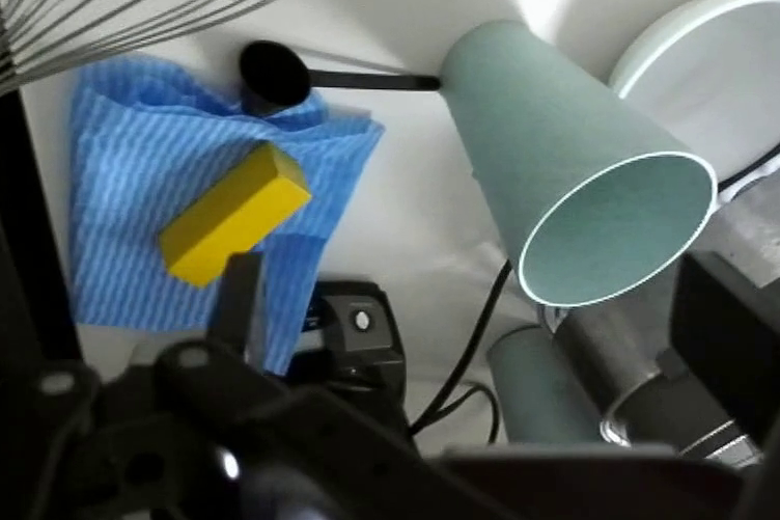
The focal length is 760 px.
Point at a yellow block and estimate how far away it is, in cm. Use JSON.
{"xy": [256, 196], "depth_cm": 37.6}
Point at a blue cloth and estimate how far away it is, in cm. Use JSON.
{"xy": [164, 136], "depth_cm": 35.5}
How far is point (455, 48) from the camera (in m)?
0.39
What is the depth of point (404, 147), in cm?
43.1
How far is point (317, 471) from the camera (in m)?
0.08
